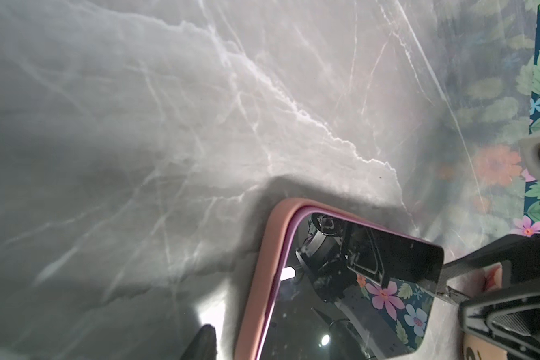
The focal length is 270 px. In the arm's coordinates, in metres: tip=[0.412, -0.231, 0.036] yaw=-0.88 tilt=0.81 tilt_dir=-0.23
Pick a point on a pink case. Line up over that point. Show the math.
Pink case: at (259, 284)
Spot straight below the gripper: (254, 328)
Gap right in the image ~ 0.006 m
Gap up in the image ~ 0.013 m
Image right, in the arm's axes = (cos(yaw), sin(yaw)) = (cos(-0.88), sin(-0.88)) = (0.637, -0.771)
Image up, in the arm's axes = (-sin(yaw), cos(yaw)) = (0.771, 0.637)
Move = gap right * image right + gap up * image up = 0.006 * (0.637, -0.771) + 0.013 * (0.771, 0.637) = (0.014, 0.004) m
New position = tip + move = (0.412, -0.231) + (0.014, 0.004) = (0.426, -0.227) m
Length of the move = sqrt(0.014**2 + 0.004**2) = 0.015 m
Lined up before moving (within 0.02 m)? 0.015 < 0.02, so yes
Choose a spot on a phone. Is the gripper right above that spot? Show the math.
Phone: at (343, 301)
Spot straight below the gripper: (254, 328)
Gap right in the image ~ 0.050 m
Gap up in the image ~ -0.002 m
Image right, in the arm's axes = (cos(yaw), sin(yaw)) = (cos(-0.88), sin(-0.88)) = (0.637, -0.771)
Image up, in the arm's axes = (-sin(yaw), cos(yaw)) = (0.771, 0.637)
Move = gap right * image right + gap up * image up = 0.050 * (0.637, -0.771) + (-0.002) * (0.771, 0.637) = (0.030, -0.040) m
New position = tip + move = (0.412, -0.231) + (0.030, -0.040) = (0.442, -0.271) m
Length of the move = sqrt(0.030**2 + (-0.040)**2) = 0.050 m
Lined up (within 0.02 m)? 0.050 >= 0.02, so no
